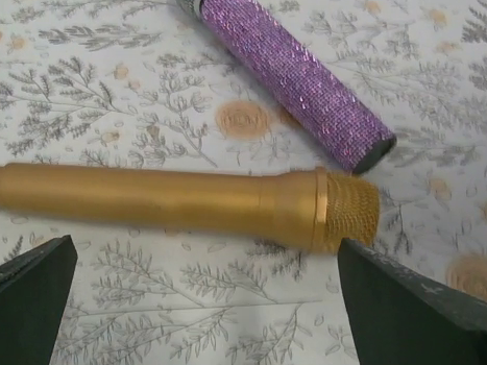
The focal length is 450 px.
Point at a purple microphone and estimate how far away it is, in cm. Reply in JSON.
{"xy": [303, 84], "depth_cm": 29.4}
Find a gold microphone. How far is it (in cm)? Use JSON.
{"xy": [300, 209], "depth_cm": 23.0}
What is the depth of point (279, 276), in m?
0.254
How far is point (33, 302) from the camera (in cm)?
11.6
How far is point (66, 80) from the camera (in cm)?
34.9
